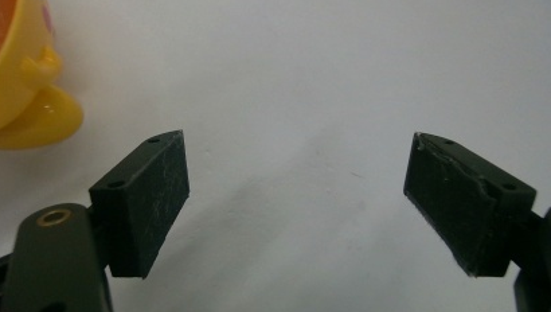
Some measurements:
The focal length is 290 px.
**please estimate depth for the cup at pixel (23, 75)
Roughly is fine. Tell me briefly.**
10 centimetres.

**Compare the depth of the point at (484, 24) and the point at (221, 144). Which is farther? Answer in a sentence.**
The point at (484, 24) is the more distant one.

**Checking: how far is the point at (362, 86) from my camera right now? Roughly is fine. Tell me briefly.**
Roughly 18 centimetres from the viewpoint.

**which of the point at (137, 166) and the point at (254, 54) does the camera see from farther away
Answer in a sentence.**
The point at (254, 54) is farther.

